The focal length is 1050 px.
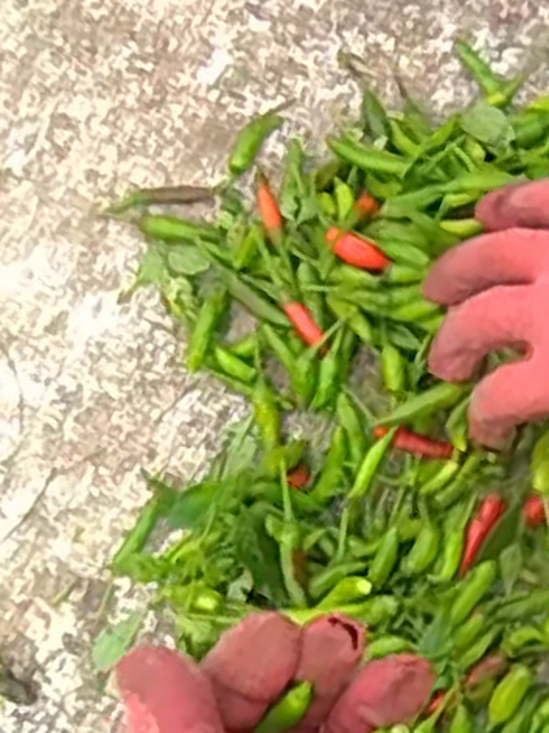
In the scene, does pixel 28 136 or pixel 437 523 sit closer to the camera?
pixel 437 523

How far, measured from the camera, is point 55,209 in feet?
1.740

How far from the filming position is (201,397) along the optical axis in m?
0.492

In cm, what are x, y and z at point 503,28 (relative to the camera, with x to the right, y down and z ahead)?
(11.1, -16.4, 49.3)

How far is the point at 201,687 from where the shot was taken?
0.274 m

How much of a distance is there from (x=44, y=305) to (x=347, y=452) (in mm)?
174

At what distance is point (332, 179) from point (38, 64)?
17.8cm

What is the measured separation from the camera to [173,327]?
50.3cm

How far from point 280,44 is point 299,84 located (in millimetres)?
25

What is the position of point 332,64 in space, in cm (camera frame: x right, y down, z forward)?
(2.8, -14.8, 50.9)

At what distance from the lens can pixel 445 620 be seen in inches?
16.74

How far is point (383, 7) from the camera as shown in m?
0.510

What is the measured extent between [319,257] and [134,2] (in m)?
0.177

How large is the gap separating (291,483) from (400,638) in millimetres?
79

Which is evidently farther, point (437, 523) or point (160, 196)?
point (160, 196)

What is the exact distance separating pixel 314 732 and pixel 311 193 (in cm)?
24.8

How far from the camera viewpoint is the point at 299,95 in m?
0.510

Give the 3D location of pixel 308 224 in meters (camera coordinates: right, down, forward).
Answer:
(0.016, -0.064, 0.471)

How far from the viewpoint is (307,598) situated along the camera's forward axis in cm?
43.8

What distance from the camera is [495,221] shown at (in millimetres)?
419
